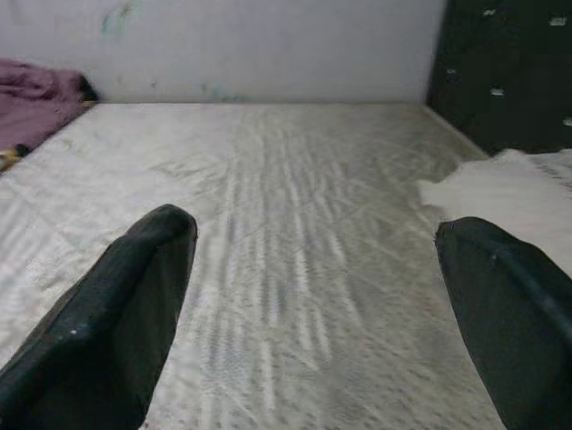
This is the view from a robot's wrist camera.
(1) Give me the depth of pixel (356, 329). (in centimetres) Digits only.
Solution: 54.9
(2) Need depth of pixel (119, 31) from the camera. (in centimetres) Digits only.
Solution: 128.0
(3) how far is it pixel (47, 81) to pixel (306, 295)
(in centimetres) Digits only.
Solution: 122.6
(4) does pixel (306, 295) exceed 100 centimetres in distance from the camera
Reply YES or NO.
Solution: NO.
